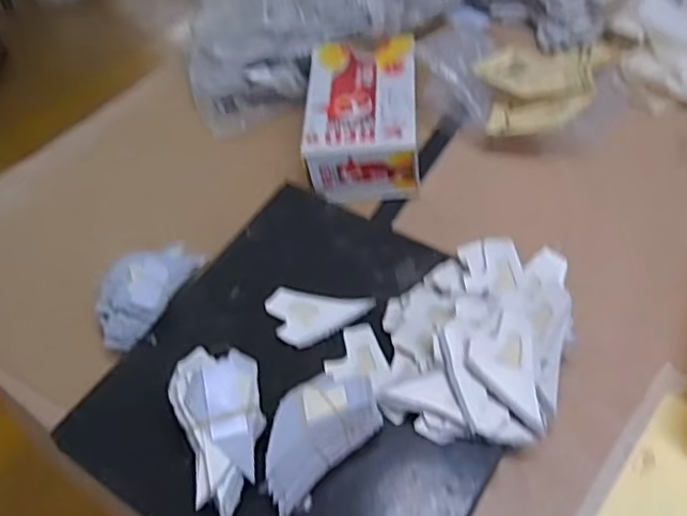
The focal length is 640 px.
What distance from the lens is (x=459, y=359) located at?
462mm

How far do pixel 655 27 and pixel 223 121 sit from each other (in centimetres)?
47.8

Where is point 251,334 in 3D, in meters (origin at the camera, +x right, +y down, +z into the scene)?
(-0.073, 0.062, 0.522)

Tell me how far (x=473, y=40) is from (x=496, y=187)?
18.0 centimetres

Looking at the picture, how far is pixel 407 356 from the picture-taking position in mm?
489

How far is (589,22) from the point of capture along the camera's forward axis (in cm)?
71.8

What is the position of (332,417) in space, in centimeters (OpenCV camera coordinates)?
(-0.7, 10.6, 42.8)

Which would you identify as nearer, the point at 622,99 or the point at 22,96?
the point at 622,99

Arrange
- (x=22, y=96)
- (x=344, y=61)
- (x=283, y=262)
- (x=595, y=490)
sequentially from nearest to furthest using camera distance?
(x=595, y=490) < (x=283, y=262) < (x=344, y=61) < (x=22, y=96)

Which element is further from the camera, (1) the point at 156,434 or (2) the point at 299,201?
(2) the point at 299,201

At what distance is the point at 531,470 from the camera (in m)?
0.465

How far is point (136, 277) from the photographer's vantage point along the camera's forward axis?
54.4cm

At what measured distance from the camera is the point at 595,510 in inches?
17.35

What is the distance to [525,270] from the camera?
502mm

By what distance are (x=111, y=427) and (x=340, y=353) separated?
0.177m

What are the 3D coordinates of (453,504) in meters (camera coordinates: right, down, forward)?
(0.077, 0.172, 0.441)

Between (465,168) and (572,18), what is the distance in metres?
0.230

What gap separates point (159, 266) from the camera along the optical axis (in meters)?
0.565

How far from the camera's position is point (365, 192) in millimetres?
615

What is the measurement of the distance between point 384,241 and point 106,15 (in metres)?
1.863

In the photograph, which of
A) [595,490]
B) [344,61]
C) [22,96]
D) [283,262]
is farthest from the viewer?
[22,96]

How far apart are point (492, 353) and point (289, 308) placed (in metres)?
0.175
